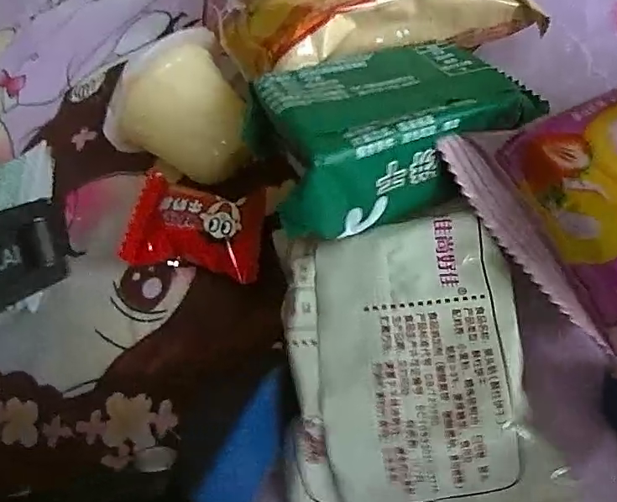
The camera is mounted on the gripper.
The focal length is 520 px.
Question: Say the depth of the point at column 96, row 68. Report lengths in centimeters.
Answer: 20.0 cm

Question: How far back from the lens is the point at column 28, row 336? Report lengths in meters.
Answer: 0.150 m

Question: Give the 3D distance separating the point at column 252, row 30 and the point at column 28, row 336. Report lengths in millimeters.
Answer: 119 mm

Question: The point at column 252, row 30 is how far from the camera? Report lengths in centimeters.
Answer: 14.8 cm

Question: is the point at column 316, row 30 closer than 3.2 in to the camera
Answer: no

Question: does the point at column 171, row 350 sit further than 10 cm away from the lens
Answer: yes

